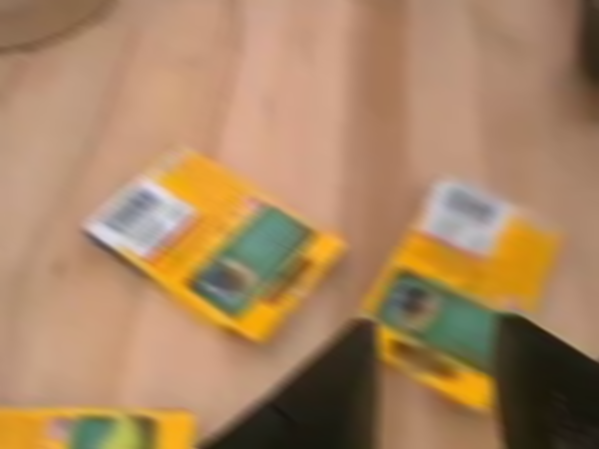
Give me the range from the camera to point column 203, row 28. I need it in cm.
45.1
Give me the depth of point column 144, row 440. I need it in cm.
27.5
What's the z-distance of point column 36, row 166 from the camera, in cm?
38.3
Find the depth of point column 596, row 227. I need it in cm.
33.7
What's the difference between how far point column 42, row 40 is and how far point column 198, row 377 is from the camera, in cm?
14.2
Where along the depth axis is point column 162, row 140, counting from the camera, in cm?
39.0
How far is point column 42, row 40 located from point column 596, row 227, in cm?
36.8
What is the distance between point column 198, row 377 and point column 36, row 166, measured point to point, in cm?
16.6
